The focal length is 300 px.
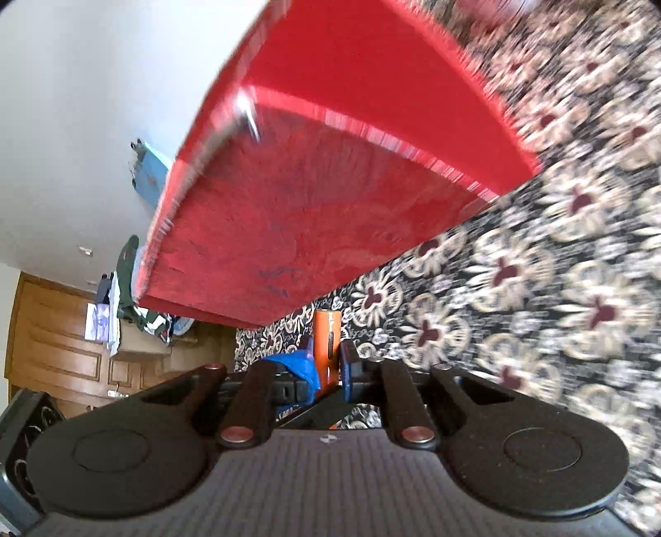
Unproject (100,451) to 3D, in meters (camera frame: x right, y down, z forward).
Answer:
(-0.045, 0.036, 0.040)

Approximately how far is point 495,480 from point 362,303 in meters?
0.176

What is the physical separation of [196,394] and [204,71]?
0.766 meters

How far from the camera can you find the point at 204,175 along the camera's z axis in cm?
11.9

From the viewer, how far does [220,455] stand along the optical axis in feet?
0.159

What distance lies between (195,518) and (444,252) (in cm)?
16.7

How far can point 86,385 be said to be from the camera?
1.729m

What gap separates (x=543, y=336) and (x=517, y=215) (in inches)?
2.41

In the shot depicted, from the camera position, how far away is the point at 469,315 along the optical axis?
0.144 metres

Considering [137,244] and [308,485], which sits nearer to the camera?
[308,485]

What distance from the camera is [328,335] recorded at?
124mm

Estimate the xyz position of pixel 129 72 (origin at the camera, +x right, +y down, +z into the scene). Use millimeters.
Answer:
(-507, -498, 535)

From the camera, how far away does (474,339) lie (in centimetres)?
13.8

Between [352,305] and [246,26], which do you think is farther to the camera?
[246,26]

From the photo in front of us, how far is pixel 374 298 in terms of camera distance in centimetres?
20.5

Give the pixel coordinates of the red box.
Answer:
[331, 207]

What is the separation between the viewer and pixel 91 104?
586mm

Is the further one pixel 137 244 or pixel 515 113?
pixel 137 244
